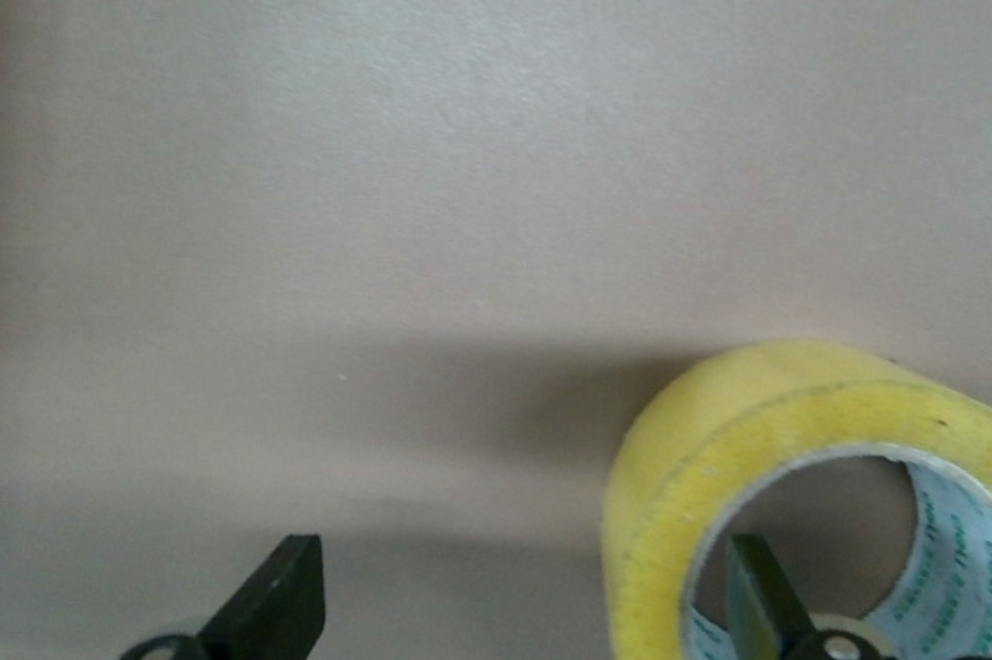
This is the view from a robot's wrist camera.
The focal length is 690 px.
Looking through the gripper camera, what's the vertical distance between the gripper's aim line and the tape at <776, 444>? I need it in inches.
up 1.2in

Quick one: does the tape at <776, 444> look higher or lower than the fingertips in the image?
higher

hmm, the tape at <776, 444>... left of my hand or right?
right

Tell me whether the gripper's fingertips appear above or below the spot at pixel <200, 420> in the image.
below

